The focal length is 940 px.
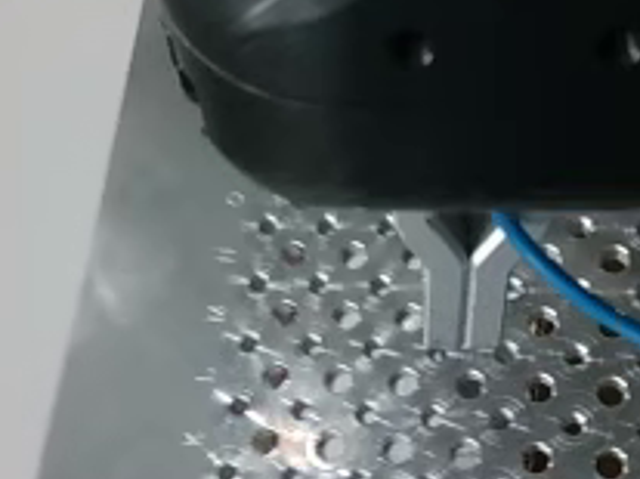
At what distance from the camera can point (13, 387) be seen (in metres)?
0.317

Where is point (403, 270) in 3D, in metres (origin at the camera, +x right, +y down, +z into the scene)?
(0.026, 0.010, 0.290)

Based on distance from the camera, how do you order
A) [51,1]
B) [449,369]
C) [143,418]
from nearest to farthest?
[449,369]
[143,418]
[51,1]

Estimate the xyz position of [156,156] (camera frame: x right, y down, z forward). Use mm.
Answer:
(-56, -29, 332)

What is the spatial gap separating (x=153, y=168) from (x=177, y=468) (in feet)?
0.342

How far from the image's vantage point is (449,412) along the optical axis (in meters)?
0.270

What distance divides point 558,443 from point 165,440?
119 mm

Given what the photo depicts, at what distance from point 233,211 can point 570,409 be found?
0.127 m

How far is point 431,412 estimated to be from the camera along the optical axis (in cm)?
27.3

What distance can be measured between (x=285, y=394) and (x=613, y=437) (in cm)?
9.8

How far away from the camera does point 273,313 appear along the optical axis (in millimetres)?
298

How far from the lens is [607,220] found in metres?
0.279

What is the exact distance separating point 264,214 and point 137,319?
0.053 meters

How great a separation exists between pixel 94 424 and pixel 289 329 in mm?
69

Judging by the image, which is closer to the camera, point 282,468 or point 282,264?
point 282,468

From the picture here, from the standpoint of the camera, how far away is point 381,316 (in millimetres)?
287

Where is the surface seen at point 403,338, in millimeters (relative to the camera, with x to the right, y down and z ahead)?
(25, 30, 282)

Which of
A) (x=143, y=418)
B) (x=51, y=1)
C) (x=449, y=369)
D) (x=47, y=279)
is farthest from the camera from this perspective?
(x=51, y=1)

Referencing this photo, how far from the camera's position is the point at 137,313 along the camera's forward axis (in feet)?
1.021

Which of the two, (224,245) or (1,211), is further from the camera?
(1,211)

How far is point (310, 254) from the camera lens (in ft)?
0.988

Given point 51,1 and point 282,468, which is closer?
point 282,468

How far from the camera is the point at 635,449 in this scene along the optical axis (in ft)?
0.826
